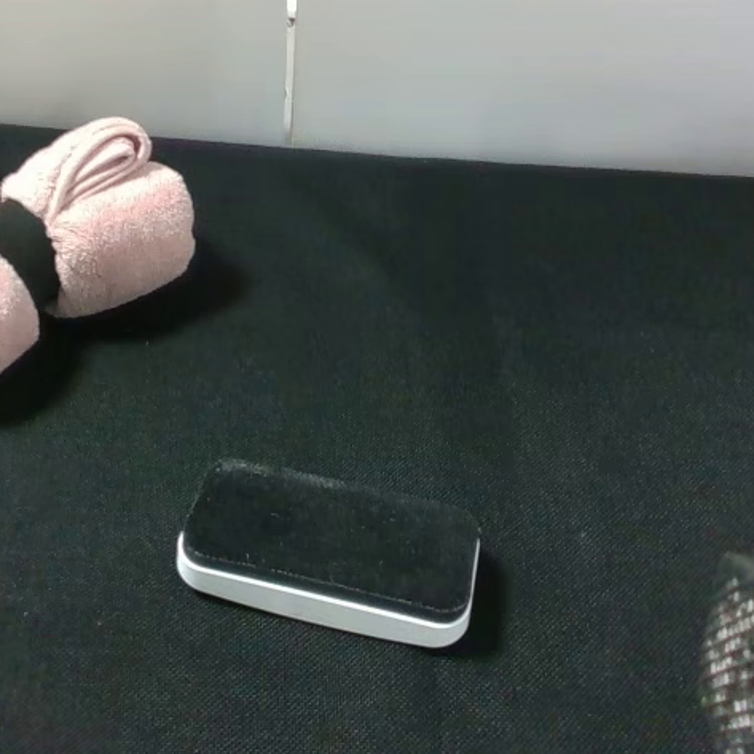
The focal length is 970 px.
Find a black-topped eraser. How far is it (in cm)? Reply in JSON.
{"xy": [329, 553], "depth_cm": 41.1}
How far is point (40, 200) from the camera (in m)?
0.496
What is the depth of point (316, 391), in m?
0.514
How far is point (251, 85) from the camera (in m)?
0.664
